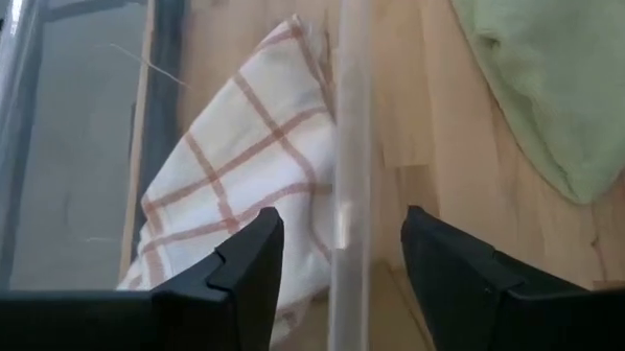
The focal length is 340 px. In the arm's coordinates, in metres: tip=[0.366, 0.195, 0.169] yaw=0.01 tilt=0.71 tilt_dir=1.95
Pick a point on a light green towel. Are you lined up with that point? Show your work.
Light green towel: at (552, 25)
Where the gripper would land if it went straight down: (388, 252)
Offset right in the picture: about 0.116 m
Offset up in the picture: about 0.133 m
Picture right, in the arm's axes = (cos(yaw), sin(yaw)) = (cos(0.01), sin(0.01)) = (1.000, 0.010)
Picture up, in the arm's axes = (-sin(yaw), cos(yaw)) = (-0.010, 1.000)
Move = offset right * picture right + offset up * picture up = 0.116 * (1.000, 0.010) + 0.133 * (-0.010, 1.000) = (0.115, 0.134) m
New position = tip + move = (0.366, 0.195) + (0.115, 0.134) = (0.481, 0.329) m
Distance to move = sqrt(0.115^2 + 0.134^2) = 0.177 m
Lined up (within 0.02 m)? 0.177 >= 0.02, so no
